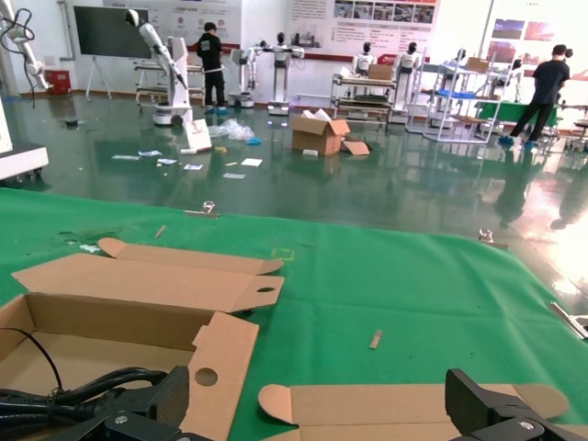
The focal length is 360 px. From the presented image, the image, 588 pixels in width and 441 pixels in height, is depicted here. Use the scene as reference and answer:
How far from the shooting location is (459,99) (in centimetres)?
473.4

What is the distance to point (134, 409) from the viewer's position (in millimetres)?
113

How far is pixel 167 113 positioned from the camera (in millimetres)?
4619

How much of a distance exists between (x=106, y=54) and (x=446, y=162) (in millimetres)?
5200

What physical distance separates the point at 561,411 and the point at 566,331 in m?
0.17

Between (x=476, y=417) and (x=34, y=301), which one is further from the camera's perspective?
(x=34, y=301)

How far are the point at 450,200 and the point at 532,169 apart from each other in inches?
68.76

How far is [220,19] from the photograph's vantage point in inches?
207.90

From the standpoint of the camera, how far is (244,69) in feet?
18.02

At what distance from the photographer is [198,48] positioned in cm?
507.7

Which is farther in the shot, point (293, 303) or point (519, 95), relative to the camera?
point (519, 95)

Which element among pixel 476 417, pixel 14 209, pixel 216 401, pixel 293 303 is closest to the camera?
pixel 476 417

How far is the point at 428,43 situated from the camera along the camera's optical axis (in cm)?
523.4

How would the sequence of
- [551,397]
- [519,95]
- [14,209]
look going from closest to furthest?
[551,397] < [14,209] < [519,95]

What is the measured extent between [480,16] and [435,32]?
597mm

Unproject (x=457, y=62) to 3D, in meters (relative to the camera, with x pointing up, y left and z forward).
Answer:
(2.035, -2.048, 4.537)

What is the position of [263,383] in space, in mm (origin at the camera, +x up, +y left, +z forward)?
(-168, 34, 375)

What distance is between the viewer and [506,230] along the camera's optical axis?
2.61 meters

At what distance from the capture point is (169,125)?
4.69 metres

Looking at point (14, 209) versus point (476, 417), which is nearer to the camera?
point (476, 417)

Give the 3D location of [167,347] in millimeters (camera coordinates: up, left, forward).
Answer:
(-143, 147, 411)

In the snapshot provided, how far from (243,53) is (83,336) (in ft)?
18.42

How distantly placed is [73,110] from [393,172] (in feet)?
14.58
